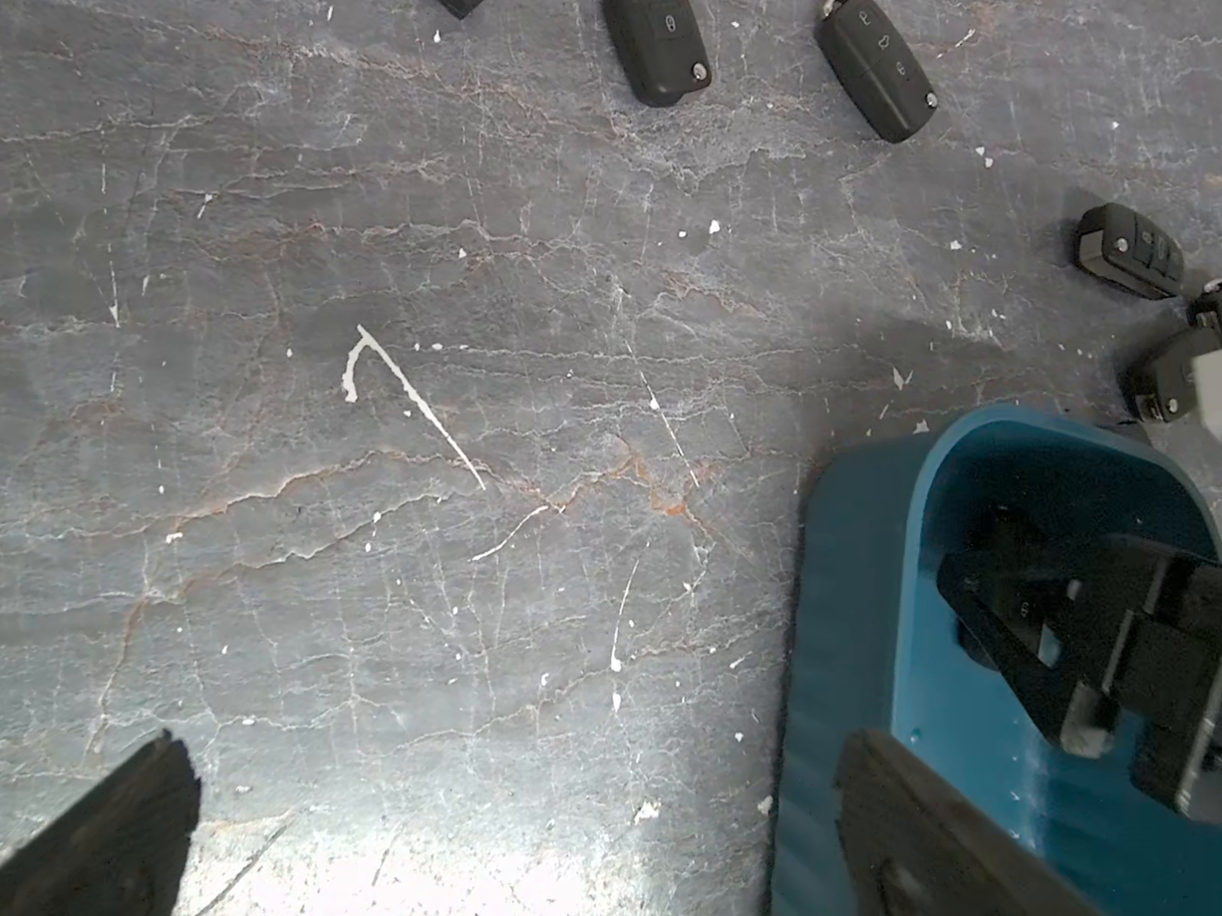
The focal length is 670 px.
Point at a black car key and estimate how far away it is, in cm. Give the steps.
Location: (647, 2)
Edge pixels: (609, 29), (689, 2)
Size in pixels = √((689 - 609)² + (29 - 2)²) = 84 px
Real size ≈ 3.4 cm
Distance from the camera = focal length × real size / size in pixels = 670 × 3.4 / 84 = 27.1 cm
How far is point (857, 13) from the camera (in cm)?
30.3
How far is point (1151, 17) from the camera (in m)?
0.397
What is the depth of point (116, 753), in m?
0.200
